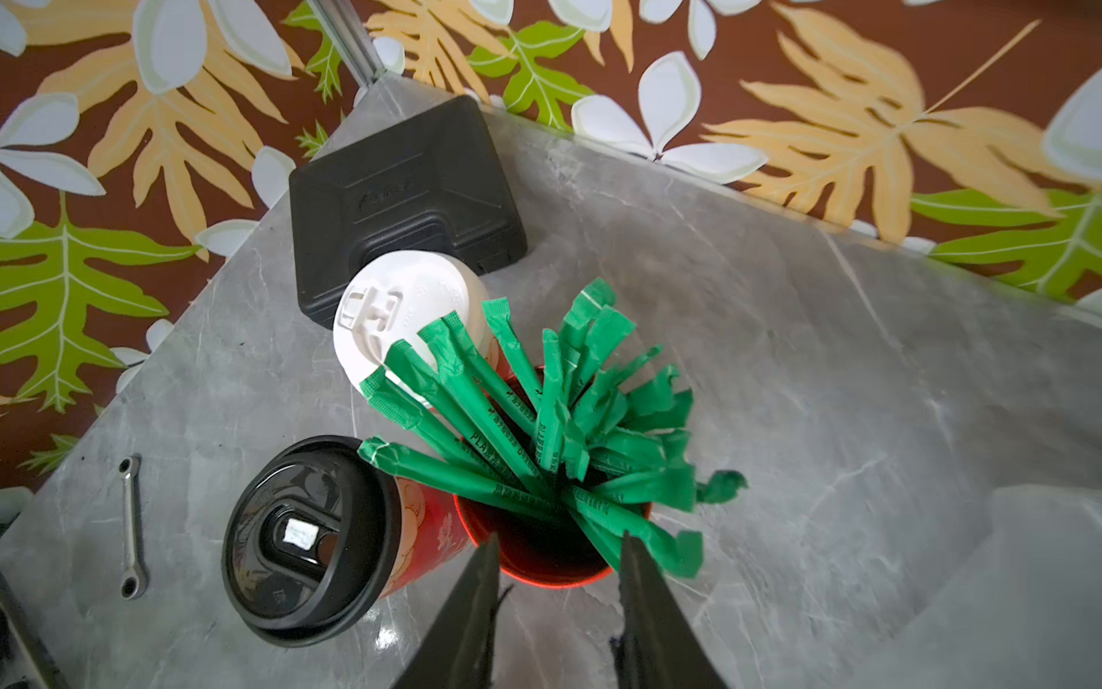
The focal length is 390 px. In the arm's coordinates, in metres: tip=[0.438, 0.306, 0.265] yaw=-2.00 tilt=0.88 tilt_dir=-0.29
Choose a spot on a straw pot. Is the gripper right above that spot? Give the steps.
Straw pot: pixel (555, 580)
Where the gripper would land: (587, 541)
Gap right in the image: about -0.015 m
Gap up in the image: about -0.016 m
Image right, in the arm's axes = (cos(yaw), sin(yaw)) = (cos(-2.00), sin(-2.00)) = (-0.416, -0.909)
Image up, in the arm's axes = (-sin(yaw), cos(yaw)) = (0.909, -0.416)
Move = gap right * image right + gap up * image up = -0.015 * (-0.416, -0.909) + (-0.016) * (0.909, -0.416) = (-0.008, 0.020) m
Goal = tip + move = (0.438, 0.306) + (-0.008, 0.020) = (0.430, 0.326) m
Length of the move = sqrt((-0.008)^2 + 0.020^2) = 0.022 m
Lined up (within 0.02 m)? 0.022 >= 0.02, so no
